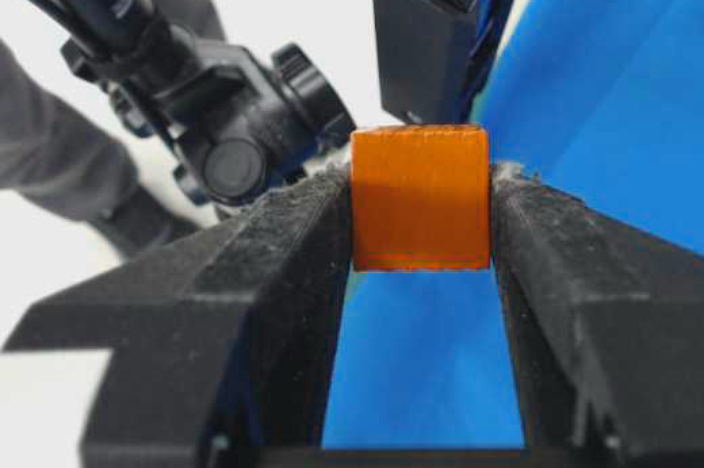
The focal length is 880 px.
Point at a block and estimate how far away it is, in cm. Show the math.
Location: (420, 176)
Edge pixels: (421, 126), (421, 269)
Apparent span = 269 - 126 = 143 px
Actual span ~ 2.6 cm
Depth = focal length * actual span / apparent span = 880 * 2.6 / 143 = 16.0 cm
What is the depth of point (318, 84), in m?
0.32
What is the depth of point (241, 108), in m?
0.32
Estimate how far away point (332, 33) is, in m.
1.35
